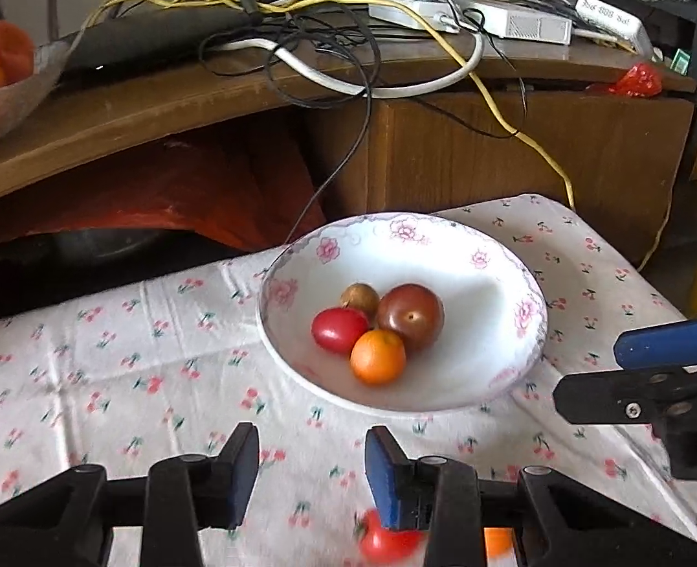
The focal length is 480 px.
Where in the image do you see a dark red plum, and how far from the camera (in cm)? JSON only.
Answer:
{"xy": [411, 313], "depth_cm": 26.0}

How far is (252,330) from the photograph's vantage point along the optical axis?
0.30 m

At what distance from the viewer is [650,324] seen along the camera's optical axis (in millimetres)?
299

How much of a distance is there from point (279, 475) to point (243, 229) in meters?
0.22

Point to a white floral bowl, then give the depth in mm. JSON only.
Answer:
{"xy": [503, 276], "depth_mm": 306}

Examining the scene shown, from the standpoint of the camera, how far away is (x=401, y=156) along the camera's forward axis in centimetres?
35.6

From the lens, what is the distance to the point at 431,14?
0.41m

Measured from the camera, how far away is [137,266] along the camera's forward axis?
1.209 ft

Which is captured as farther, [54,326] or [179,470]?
[54,326]

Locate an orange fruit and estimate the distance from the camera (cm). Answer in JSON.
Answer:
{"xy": [498, 542], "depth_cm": 17.9}

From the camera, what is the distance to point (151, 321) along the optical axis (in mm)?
294

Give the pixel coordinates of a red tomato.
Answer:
(384, 542)

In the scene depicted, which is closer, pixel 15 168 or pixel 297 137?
pixel 15 168

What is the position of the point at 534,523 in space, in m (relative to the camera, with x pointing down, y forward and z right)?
(0.042, 0.073, 0.034)

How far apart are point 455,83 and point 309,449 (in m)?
0.26

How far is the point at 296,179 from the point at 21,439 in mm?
337

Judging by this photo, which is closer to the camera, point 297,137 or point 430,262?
point 430,262

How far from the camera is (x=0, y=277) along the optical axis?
12.21 inches

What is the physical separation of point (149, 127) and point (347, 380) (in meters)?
0.18

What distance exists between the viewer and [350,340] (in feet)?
0.87

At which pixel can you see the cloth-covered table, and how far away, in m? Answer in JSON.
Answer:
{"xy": [83, 367], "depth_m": 0.266}

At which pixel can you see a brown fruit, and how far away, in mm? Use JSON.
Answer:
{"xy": [359, 299], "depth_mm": 286}

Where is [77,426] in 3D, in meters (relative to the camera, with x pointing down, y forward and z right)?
(0.079, 0.233, -0.153)
